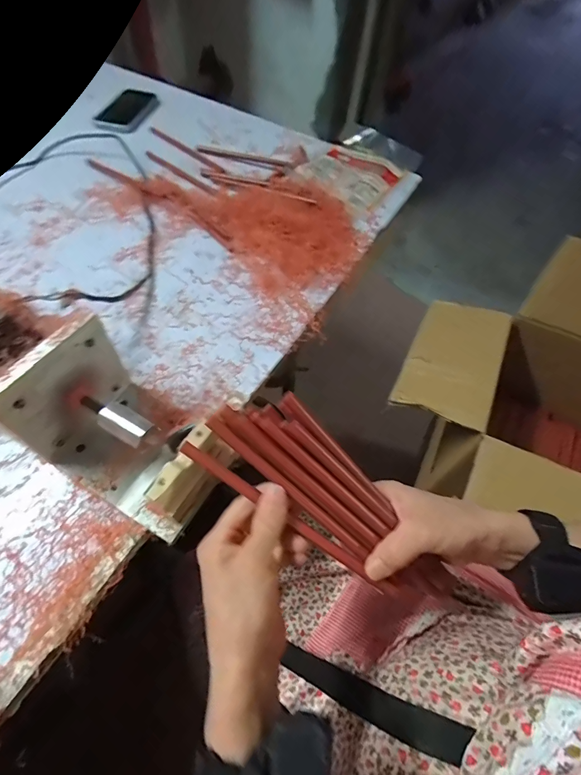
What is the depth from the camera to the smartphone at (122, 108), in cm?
76.3
